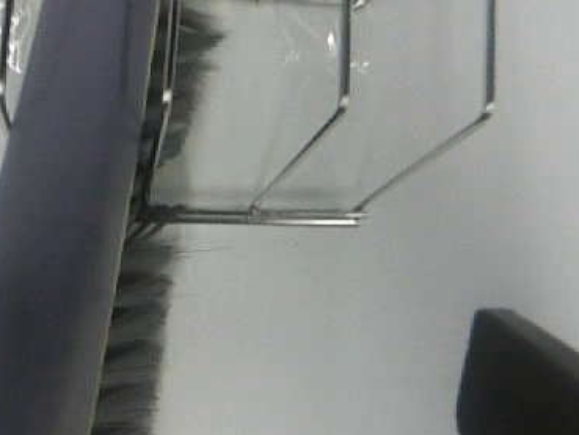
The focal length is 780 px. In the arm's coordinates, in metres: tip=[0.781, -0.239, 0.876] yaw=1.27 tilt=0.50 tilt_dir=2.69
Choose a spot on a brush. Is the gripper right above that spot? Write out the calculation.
Brush: pixel (52, 267)
Spot straight below the gripper: (139, 308)
Offset right in the picture ≈ -0.023 m
Offset up in the picture ≈ 0.015 m
Picture right, in the arm's axes = (cos(yaw), sin(yaw)) = (cos(1.27), sin(1.27)) = (0.296, 0.955)
Picture up, in the arm's axes = (-sin(yaw), cos(yaw)) = (-0.955, 0.296)
Move = offset right × picture right + offset up × picture up = -0.023 × (0.296, 0.955) + 0.015 × (-0.955, 0.296) = (-0.021, -0.018) m
New position = tip + move = (0.781, -0.239) + (-0.021, -0.018) = (0.760, -0.257) m
Length of the move = √((-0.021)² + (-0.018)²) = 0.028 m
Lined up (within 0.02 m)? 0.028 ≥ 0.02, so no
